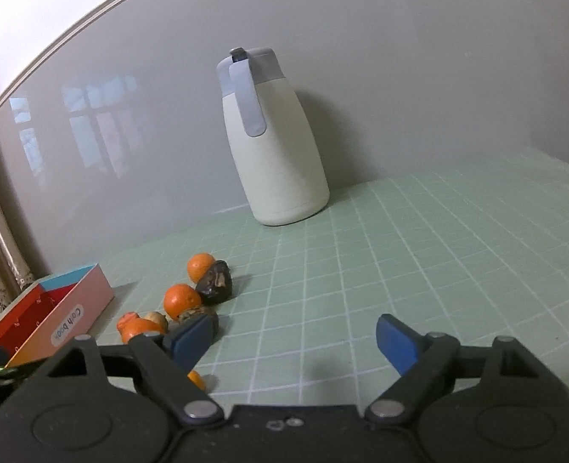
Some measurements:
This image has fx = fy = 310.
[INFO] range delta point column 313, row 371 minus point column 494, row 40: -219 mm
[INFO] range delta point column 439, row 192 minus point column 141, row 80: -119 mm
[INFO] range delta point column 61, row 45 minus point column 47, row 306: 77 mm
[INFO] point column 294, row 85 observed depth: 513 mm
